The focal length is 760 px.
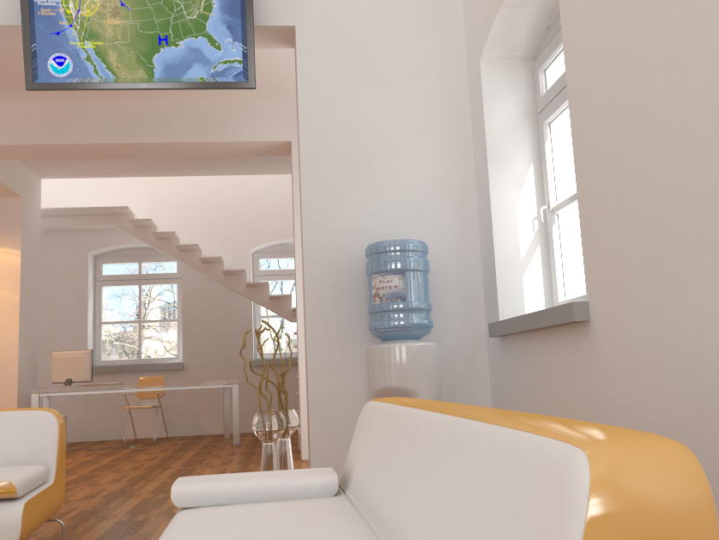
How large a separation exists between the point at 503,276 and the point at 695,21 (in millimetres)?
2364

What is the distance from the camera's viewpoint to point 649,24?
100 inches

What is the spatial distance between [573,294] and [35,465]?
3009 mm

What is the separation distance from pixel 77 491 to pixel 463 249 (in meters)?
3.28

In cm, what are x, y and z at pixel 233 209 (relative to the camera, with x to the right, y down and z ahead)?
(-185, -88, 1116)

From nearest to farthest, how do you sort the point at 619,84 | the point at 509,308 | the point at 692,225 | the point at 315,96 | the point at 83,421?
the point at 692,225 < the point at 619,84 < the point at 509,308 < the point at 315,96 < the point at 83,421

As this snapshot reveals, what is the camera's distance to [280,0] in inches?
194

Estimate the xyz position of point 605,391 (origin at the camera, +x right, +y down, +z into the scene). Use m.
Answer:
(0.97, 0.48, 3.02)

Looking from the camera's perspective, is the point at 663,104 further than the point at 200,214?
No

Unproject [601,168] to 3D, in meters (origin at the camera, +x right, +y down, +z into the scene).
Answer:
(0.95, -0.40, 2.98)

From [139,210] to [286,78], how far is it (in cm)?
499

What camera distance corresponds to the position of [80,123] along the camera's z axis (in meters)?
7.14

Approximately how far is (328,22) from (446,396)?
2.51 metres

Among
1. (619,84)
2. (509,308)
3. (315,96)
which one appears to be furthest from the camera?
(315,96)

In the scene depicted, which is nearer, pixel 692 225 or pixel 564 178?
pixel 692 225

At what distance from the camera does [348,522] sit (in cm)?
199

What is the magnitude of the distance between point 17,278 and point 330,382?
5.73 m

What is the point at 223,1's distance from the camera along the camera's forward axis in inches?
184

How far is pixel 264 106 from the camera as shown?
734 cm

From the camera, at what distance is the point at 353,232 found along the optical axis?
15.6 feet

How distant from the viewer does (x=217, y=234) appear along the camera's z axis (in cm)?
1109

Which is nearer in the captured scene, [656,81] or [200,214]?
[656,81]

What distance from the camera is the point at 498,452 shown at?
46.1 inches
